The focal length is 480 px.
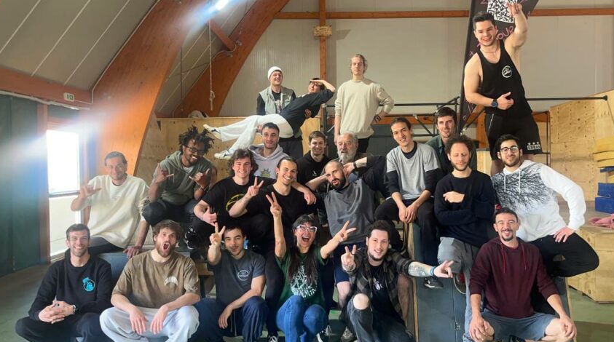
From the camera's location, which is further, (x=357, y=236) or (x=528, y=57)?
(x=528, y=57)

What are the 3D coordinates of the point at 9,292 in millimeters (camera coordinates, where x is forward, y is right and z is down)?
(4917, -2956, 1208)

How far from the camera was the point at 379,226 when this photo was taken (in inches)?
119

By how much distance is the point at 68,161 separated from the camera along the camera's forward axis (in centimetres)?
685

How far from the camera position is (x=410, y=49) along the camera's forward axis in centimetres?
1060

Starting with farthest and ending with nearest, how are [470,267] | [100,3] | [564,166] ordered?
[564,166] → [100,3] → [470,267]

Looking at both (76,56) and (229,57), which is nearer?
(76,56)

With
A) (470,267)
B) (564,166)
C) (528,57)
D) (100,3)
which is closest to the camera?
(470,267)

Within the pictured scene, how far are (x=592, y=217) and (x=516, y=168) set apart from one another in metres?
2.48

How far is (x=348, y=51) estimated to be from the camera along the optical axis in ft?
35.1

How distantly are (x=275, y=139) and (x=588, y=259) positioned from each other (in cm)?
250

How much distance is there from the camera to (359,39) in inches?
420

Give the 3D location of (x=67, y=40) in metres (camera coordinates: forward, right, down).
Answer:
(5.74, -2.75, -1.50)

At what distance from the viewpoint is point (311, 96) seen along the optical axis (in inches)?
192

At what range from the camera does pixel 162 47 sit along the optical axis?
21.5ft

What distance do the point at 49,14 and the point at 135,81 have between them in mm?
1513

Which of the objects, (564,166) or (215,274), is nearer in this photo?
(215,274)

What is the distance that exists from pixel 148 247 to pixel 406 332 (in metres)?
2.12

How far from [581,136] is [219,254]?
7798 mm

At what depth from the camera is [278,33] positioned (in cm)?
1072

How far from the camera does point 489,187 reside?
3088 millimetres

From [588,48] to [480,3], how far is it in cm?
721

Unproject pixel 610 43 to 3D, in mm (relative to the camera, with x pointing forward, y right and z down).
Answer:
(10350, 6694, -2820)
